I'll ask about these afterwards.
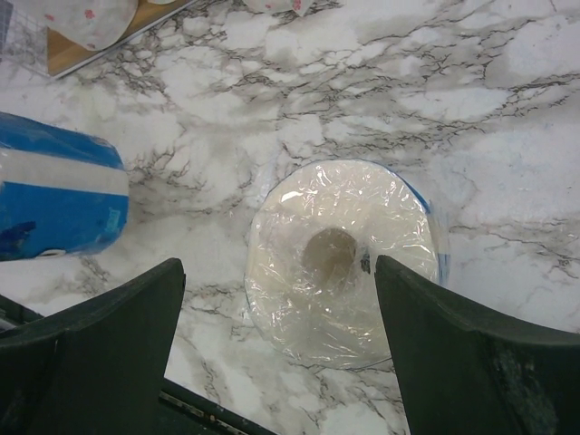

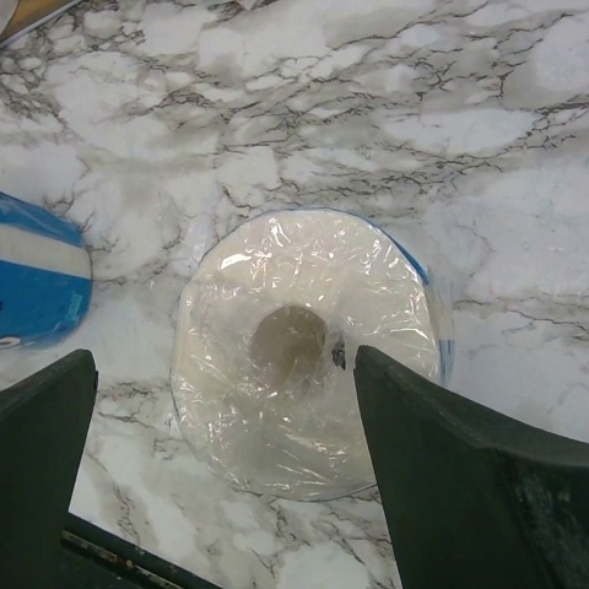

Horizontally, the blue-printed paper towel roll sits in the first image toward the left.
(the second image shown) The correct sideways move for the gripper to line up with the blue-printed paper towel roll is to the left.
